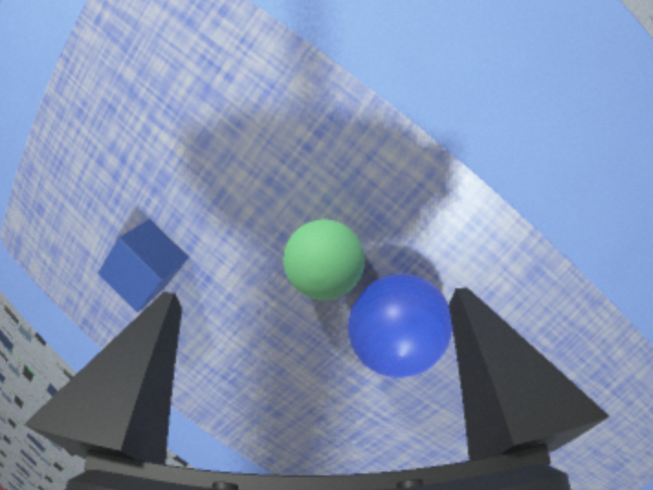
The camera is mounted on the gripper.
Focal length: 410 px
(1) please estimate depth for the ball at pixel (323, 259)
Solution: roughly 19.6 cm
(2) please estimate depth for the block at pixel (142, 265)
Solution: roughly 22.2 cm
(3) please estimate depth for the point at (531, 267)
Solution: roughly 22.3 cm
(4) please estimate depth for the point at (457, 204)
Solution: roughly 21.6 cm
